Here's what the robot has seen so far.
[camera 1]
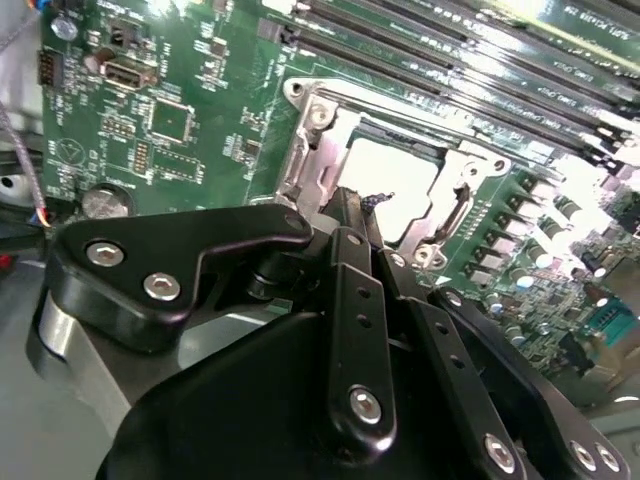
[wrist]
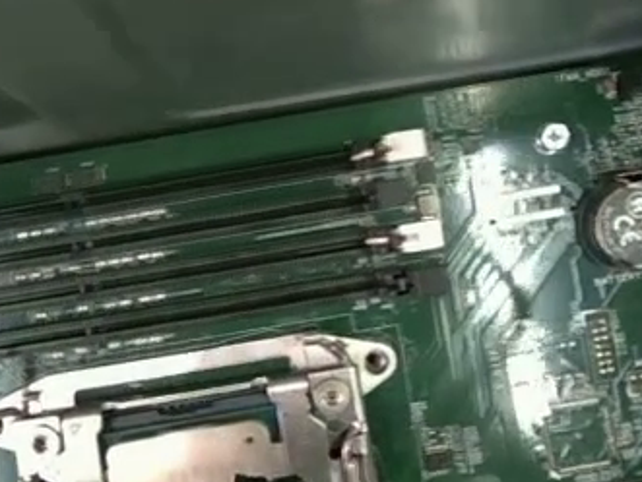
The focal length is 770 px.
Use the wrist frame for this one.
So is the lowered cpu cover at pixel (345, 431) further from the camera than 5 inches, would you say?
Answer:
yes
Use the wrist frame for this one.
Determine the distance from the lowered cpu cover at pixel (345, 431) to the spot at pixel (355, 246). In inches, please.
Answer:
1.7
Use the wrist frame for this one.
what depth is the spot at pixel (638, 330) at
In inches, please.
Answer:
7.8
